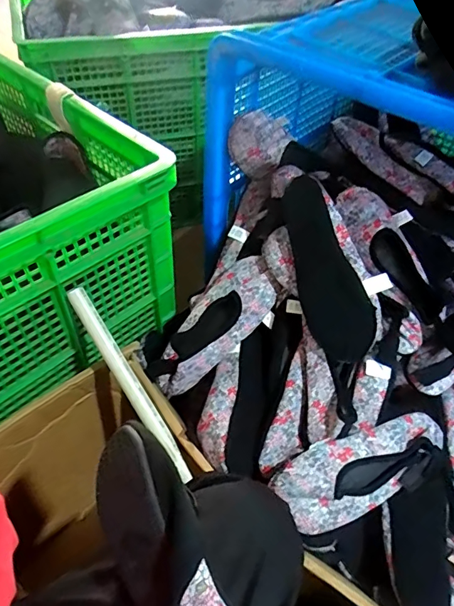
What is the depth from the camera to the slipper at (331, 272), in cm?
64.6
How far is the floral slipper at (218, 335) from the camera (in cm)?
70.7
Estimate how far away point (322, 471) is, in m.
0.577
